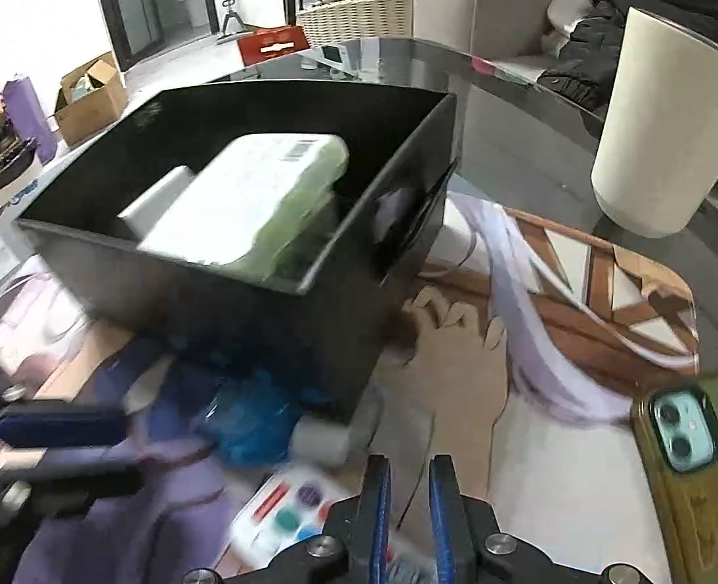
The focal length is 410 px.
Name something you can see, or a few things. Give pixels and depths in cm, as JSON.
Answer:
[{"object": "black open box", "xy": [271, 322], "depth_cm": 10.0}, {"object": "tall beige cup", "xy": [678, 132], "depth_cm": 14.2}]

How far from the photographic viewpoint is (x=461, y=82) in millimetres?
405

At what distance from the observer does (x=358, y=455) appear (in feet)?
0.439

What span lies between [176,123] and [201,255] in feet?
0.495

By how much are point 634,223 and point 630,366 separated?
0.338 ft

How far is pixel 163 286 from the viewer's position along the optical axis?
0.114 m

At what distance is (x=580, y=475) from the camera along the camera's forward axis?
11.9cm

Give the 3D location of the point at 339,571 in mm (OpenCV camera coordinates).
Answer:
(-5, 54, 65)

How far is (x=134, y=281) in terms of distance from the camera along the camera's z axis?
0.122 meters

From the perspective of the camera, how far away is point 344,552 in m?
0.069

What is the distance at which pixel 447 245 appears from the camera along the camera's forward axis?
0.196 metres

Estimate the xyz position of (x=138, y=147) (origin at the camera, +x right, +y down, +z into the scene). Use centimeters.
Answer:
(-13.0, -9.0, 20.2)

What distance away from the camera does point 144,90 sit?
1920mm

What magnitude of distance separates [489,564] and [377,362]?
0.327ft

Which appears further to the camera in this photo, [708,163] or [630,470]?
[708,163]

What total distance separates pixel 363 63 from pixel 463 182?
1.123 ft

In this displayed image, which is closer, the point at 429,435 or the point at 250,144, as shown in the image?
the point at 429,435

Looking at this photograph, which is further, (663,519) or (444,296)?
(444,296)
